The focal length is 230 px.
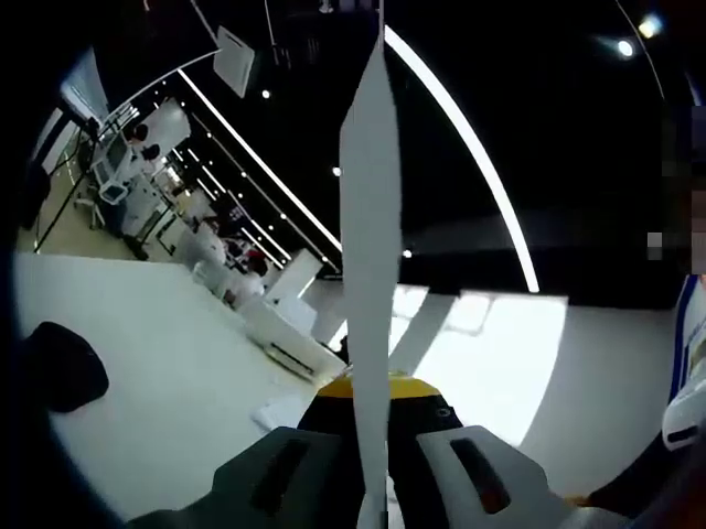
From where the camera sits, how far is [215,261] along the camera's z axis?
3.037 ft

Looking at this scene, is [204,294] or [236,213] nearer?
[204,294]

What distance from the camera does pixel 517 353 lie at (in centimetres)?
216.9

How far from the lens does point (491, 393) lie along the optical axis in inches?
80.80

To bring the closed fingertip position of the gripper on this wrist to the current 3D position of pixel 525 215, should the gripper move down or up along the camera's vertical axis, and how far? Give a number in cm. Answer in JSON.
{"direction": "up", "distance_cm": 57.1}

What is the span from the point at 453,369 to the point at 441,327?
0.74 meters

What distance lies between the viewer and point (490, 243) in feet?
8.64

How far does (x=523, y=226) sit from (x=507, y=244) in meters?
0.41

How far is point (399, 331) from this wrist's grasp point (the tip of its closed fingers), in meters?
3.81

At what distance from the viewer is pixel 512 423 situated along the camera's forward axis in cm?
163.0

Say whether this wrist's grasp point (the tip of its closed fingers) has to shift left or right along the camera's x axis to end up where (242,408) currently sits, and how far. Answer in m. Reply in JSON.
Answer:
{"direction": "left", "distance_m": 0.198}

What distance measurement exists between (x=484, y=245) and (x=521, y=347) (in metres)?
1.36

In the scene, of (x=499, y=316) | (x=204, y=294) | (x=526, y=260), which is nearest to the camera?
(x=204, y=294)

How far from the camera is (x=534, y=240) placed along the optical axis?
2.11 metres

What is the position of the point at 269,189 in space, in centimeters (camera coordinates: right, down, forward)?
(-236.5, -178.4, 481.0)

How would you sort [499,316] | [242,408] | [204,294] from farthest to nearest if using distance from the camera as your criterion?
[499,316]
[204,294]
[242,408]

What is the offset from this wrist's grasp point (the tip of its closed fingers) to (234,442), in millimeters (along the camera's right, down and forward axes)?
(-156, 153, 49)

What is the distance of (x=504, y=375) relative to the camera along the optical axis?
2.10 m

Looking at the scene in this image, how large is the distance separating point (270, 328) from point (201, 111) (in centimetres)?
558.7

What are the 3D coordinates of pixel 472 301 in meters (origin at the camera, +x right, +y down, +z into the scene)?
(1.497, 0.526, 3.204)

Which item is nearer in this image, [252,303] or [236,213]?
[252,303]

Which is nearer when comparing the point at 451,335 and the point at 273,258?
the point at 451,335

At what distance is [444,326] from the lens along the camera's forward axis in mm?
3229

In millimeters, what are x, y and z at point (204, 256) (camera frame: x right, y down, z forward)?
(-785, -46, 885)

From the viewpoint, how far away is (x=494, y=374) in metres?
2.20

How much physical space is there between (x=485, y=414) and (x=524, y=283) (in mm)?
1813

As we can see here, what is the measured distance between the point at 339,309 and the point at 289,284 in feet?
4.75
